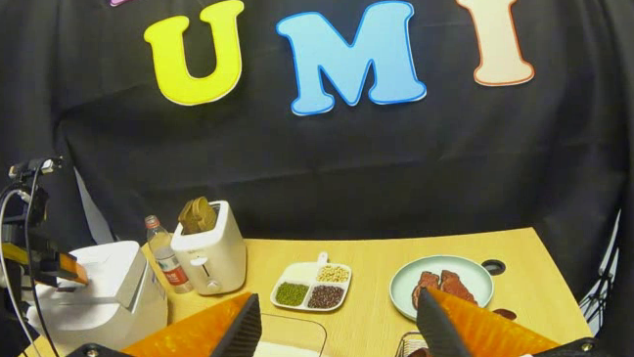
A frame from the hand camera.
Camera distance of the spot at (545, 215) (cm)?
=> 72.0
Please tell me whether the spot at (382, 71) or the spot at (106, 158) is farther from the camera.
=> spot at (106, 158)
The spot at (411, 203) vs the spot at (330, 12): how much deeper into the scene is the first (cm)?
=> 12.3
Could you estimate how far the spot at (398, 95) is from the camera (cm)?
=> 75.3
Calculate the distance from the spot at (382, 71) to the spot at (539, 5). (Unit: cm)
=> 52.5
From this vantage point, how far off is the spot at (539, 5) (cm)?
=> 57.8
